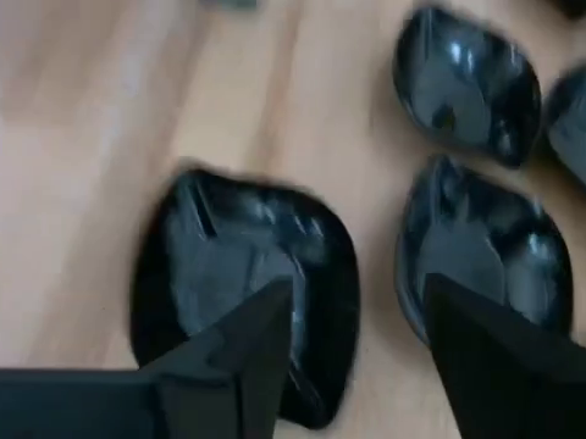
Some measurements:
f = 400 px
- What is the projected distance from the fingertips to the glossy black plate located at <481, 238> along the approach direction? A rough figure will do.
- 0.06 metres
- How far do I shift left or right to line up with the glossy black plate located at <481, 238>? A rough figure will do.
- Right by 0.06 metres
